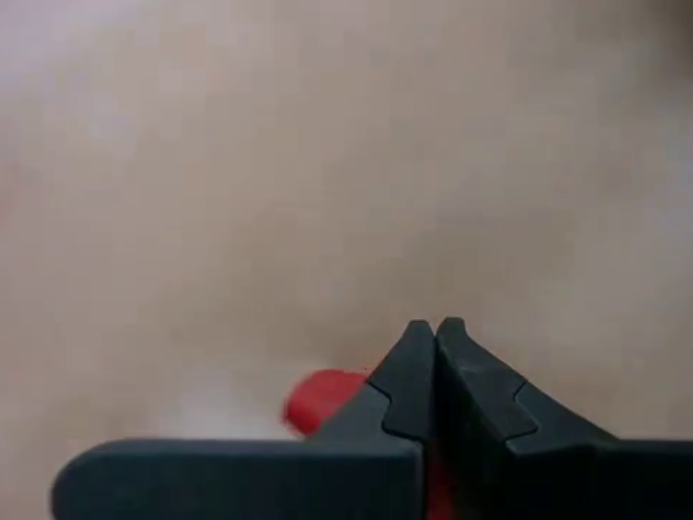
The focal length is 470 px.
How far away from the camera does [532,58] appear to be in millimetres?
103

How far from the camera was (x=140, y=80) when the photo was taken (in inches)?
4.95

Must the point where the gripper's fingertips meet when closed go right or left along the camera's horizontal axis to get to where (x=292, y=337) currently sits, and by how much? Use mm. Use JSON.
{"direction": "left", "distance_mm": 34}

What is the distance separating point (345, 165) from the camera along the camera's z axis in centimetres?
11.4

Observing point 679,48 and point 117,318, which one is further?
point 117,318

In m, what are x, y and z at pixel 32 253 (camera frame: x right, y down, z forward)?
(-0.085, -0.002, 0.136)

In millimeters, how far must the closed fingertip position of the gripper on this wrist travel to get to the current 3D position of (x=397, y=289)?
16

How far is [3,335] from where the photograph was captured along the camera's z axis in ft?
0.46

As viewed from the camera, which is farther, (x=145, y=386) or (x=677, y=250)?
(x=145, y=386)

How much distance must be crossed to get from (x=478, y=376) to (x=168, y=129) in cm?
9.8

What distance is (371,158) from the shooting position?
113 mm

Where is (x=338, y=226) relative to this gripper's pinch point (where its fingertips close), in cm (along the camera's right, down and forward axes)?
(-2.3, -2.8, 0.8)

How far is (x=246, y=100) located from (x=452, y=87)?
51mm

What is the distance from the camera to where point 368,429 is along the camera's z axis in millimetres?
60

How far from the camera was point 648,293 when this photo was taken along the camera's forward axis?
9.9cm

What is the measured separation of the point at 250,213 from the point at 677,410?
11.1 centimetres

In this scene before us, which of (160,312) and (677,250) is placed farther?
(160,312)

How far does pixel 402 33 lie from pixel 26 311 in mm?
125

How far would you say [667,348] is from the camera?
0.10 m

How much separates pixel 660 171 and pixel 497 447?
0.08 m

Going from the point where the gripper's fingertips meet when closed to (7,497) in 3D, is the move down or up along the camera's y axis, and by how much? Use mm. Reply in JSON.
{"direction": "down", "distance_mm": 48}

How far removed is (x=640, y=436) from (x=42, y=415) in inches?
6.16

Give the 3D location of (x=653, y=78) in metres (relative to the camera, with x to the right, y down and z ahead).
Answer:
(0.068, -0.040, 0.096)

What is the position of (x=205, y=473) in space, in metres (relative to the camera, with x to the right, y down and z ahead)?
(-0.011, 0.016, 0.036)

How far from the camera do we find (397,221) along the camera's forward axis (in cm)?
11.2
